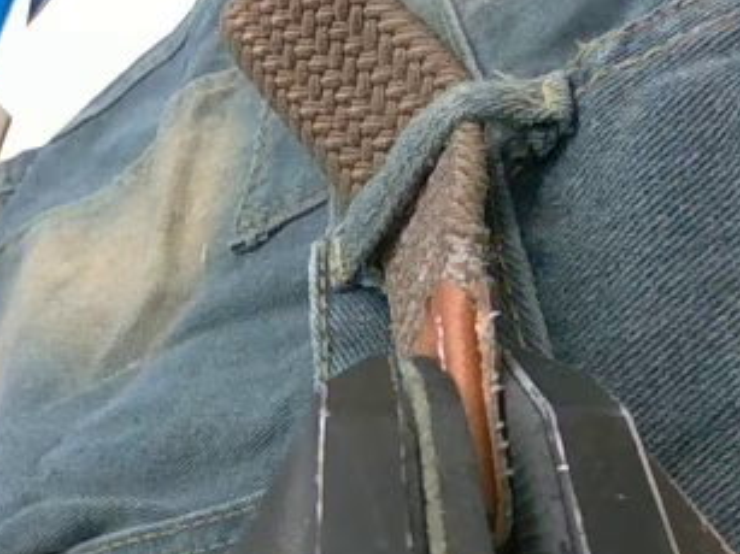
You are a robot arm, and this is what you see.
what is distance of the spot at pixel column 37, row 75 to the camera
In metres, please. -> It's about 0.580 m away.
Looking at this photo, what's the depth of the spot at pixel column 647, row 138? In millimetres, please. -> It's 127 mm away.
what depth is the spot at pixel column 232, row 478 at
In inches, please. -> Maybe 8.3 in.
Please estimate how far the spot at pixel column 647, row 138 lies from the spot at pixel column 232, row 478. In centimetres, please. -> It's about 12.6 cm.
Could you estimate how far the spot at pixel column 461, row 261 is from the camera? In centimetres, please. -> 9.7 cm, roughly.
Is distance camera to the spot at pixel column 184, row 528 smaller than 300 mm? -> yes
